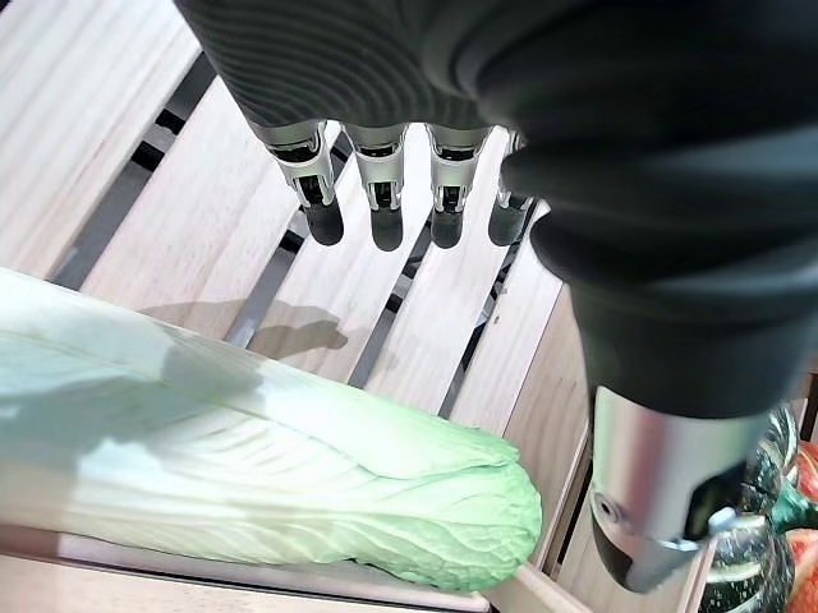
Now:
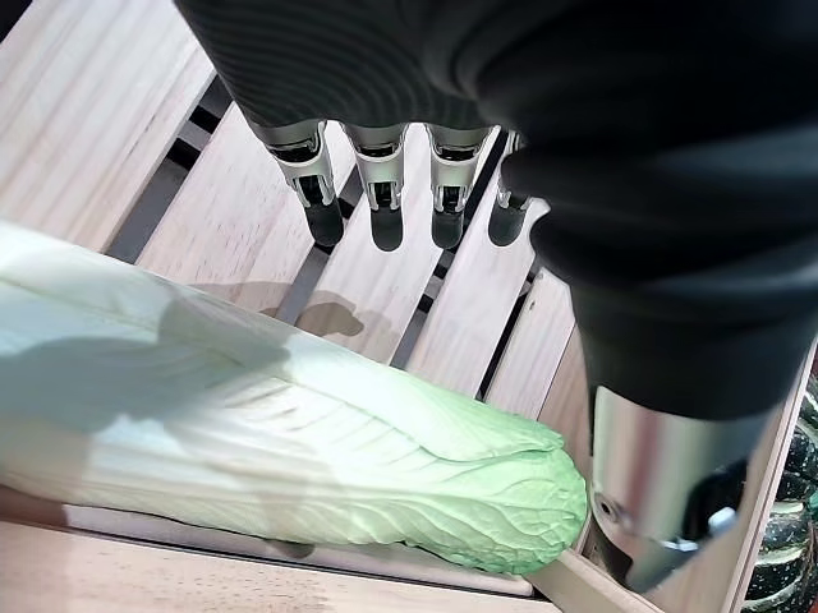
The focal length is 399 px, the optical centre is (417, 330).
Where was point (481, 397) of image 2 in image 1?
[445, 413]
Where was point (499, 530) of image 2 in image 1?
[446, 547]
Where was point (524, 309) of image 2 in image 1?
[488, 324]
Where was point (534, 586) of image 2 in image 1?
[491, 603]
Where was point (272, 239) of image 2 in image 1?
[226, 257]
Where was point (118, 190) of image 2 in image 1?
[66, 212]
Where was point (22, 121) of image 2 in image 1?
out of view
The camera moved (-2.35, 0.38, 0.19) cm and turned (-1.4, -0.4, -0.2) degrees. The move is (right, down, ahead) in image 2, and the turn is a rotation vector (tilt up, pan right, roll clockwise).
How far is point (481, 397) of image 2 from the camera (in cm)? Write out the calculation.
Same point in image 1: (445, 413)
Lens distortion: small
Corrected for the turn = (445, 413) rotated by (1.4, 0.4, 0.2) degrees = (447, 403)
Parallax in x = 447 - 481 = -34 px
Pixels from centre = 447 - 417 = 30 px
Depth = (focal length * move right - pixels from centre * move ahead) / parallax = (399 * (-2.35) - 30 * 0.19) / (-34) = (-937.65 - 5.7) / (-34) = -943.35 / (-34) = 27.7 cm
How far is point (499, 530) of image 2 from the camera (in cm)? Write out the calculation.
Same point in image 1: (446, 547)
Lens distortion: small
Corrected for the turn = (446, 547) rotated by (1.4, 0.4, 0.2) degrees = (448, 535)
Parallax in x = 448 - 499 = -51 px
Pixels from centre = 448 - 417 = 31 px
Depth = (focal length * move right - pixels from centre * move ahead) / parallax = (399 * (-2.35) - 31 * 0.19) / (-51) = (-937.65 - 5.89) / (-51) = -943.54 / (-51) = 18.5 cm
